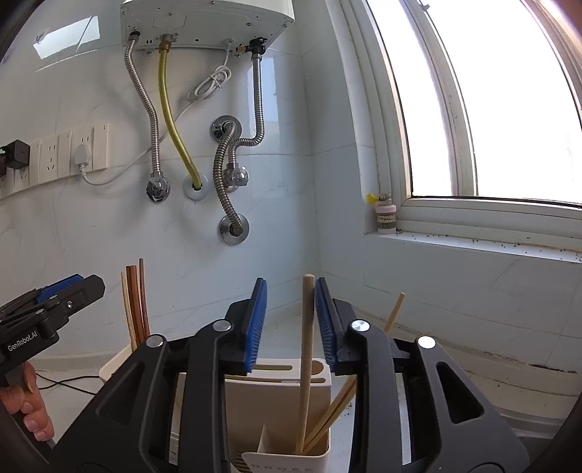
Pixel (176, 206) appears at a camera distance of 39.6 cm.
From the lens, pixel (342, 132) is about 45.8 cm away.
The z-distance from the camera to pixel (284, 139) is 50.8 cm.
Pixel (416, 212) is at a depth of 41.4 cm.
